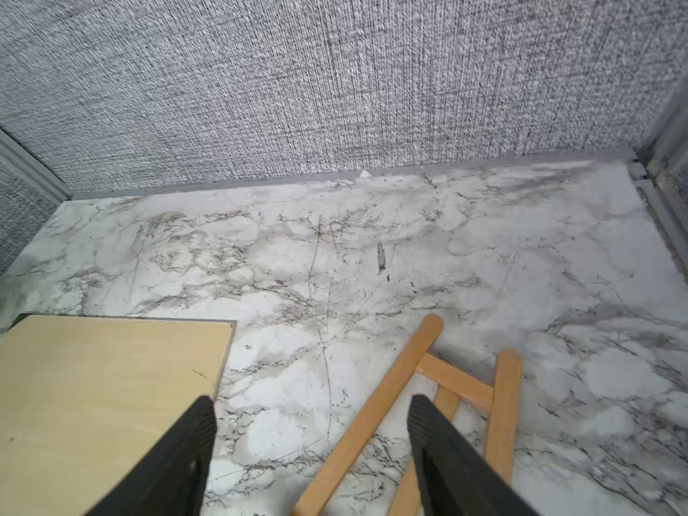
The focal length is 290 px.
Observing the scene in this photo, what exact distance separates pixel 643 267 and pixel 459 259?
16.8cm

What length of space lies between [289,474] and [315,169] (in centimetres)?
42.4

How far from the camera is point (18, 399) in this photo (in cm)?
38.2

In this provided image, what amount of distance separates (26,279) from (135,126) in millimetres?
392

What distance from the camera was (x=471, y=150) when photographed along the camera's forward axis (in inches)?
18.17

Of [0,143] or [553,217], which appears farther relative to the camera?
[0,143]

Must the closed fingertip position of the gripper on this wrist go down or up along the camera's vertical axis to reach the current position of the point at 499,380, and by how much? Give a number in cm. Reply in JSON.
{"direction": "down", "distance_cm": 5.0}

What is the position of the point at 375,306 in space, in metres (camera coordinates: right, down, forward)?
(0.036, 0.055, 0.361)

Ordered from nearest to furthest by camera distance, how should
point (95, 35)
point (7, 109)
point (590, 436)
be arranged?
point (590, 436) < point (95, 35) < point (7, 109)

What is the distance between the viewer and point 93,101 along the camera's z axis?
466 millimetres

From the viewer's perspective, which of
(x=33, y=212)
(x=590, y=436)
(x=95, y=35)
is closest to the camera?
(x=590, y=436)

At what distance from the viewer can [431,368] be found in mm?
285

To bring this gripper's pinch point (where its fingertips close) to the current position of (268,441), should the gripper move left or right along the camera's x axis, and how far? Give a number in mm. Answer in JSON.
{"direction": "left", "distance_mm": 71}

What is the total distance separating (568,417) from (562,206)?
0.750 feet

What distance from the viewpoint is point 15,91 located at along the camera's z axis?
47.1 cm

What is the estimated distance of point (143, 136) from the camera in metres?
0.512

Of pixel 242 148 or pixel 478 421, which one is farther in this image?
pixel 242 148

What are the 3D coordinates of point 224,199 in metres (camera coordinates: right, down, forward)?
(-0.233, -0.106, 0.534)

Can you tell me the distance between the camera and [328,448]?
0.290 meters

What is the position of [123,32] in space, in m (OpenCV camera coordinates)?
(-0.312, -0.298, 0.368)

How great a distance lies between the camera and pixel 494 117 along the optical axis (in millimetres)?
421

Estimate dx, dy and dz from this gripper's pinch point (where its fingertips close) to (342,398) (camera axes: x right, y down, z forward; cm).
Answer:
(0.7, 9.1, 21.6)

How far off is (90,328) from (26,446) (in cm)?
15.3

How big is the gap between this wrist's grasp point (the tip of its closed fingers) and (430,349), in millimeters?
229

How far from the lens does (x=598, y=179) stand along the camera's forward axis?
1.284ft

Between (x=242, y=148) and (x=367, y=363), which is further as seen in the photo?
(x=242, y=148)

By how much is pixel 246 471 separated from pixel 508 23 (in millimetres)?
531
